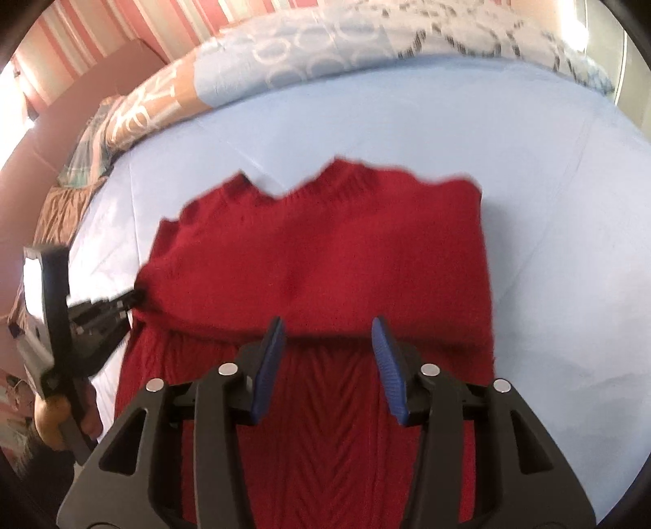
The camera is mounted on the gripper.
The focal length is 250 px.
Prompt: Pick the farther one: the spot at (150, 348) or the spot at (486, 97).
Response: I think the spot at (486, 97).

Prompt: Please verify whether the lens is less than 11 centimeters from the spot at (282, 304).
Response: Nope

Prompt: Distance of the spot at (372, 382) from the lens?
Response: 17.0 centimeters from the camera.

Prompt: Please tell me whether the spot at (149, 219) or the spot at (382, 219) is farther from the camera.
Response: The spot at (149, 219) sits farther back.

